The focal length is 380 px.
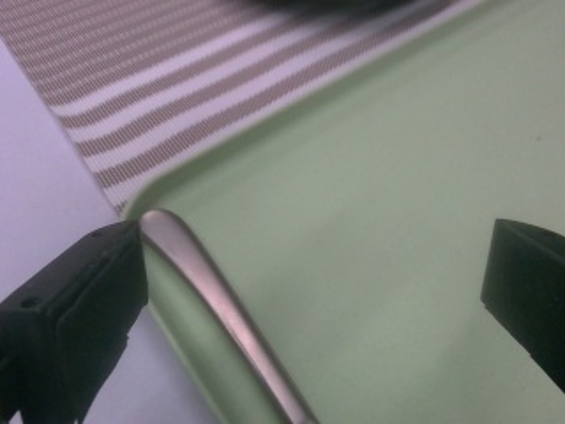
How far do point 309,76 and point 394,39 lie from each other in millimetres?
70

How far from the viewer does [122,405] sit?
14.1 cm

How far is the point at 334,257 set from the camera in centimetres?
17.2

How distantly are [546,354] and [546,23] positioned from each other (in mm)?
282

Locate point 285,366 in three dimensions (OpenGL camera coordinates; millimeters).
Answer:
(1, -60, -149)

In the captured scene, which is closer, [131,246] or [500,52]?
[131,246]

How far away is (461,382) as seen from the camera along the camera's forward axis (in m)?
0.150

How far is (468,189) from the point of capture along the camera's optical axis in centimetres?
19.4

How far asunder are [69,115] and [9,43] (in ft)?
0.262

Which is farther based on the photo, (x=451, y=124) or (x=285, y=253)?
(x=451, y=124)

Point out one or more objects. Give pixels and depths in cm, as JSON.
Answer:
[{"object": "metal utensil", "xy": [223, 306], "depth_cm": 15.7}]

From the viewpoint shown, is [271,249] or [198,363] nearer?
[198,363]

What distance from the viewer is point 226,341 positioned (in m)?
0.151

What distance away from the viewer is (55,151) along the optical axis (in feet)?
0.638

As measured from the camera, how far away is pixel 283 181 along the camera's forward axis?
0.190 meters

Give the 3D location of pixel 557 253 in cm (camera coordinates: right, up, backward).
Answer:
(5.4, -0.8, -7.5)

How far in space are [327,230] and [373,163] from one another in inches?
1.85

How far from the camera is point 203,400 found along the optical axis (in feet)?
0.474
